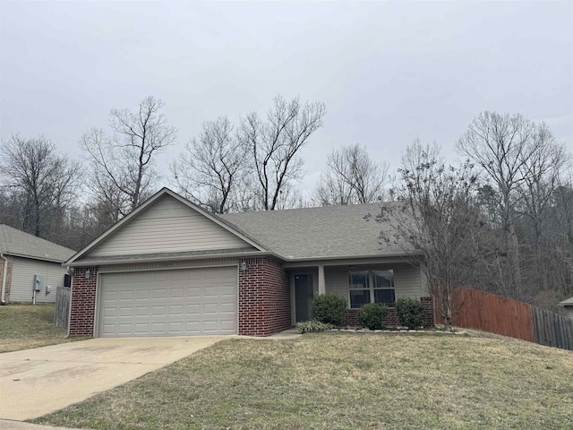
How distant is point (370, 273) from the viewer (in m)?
16.0

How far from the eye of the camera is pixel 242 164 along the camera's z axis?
3641 cm

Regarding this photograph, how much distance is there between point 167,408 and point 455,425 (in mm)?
3598

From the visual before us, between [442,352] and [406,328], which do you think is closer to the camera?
[442,352]

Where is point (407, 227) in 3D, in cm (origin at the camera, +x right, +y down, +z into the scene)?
(413, 41, 1496)

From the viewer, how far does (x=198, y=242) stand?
14.2 m

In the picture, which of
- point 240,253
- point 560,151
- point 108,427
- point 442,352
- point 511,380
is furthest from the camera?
point 560,151

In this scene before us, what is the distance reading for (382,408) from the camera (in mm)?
5789

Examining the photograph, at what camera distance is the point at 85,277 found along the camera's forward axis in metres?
14.7

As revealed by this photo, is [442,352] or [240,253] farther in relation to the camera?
[240,253]

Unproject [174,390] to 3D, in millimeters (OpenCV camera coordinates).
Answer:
(-1718, 2676, 6723)

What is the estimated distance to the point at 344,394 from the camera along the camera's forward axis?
21.1 ft

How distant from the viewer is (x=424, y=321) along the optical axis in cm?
1399

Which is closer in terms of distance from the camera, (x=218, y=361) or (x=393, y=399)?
(x=393, y=399)

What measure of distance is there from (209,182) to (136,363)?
93.2 feet

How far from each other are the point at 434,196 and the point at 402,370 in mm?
7140

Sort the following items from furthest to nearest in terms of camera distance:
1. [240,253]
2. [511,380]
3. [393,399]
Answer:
[240,253] > [511,380] > [393,399]

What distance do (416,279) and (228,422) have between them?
11526 millimetres

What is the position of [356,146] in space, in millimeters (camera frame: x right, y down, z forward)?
(5878, -5728, 36781)

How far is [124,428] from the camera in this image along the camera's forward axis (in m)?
5.09

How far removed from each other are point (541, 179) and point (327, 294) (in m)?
24.8

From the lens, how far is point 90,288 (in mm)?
14609

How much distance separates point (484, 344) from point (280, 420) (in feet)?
24.1
